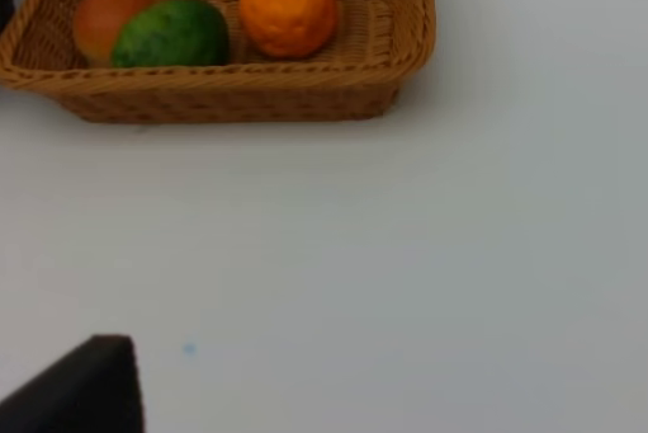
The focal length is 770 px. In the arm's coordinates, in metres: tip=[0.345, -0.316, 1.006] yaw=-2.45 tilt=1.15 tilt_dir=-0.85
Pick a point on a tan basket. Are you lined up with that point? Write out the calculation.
Tan basket: pixel (240, 90)
Where the gripper would land if lowered vertically: below the image
Offset right in the image ≈ -0.112 m
Offset up in the image ≈ 0.328 m
Image right, in the arm's axes = (cos(yaw), sin(yaw)) = (cos(-2.45), sin(-2.45)) = (-0.770, -0.638)
Image up, in the arm's axes = (-sin(yaw), cos(yaw)) = (0.638, -0.770)
Move = offset right × image right + offset up × image up = -0.112 × (-0.770, -0.638) + 0.328 × (0.638, -0.770) = (0.296, -0.181) m
New position = tip + move = (0.345, -0.316) + (0.296, -0.181) = (0.641, -0.497) m
Length of the move = √(0.296² + (-0.181)²) = 0.347 m
Lined up (within 0.02 m)? 0.347 ≥ 0.02, so no
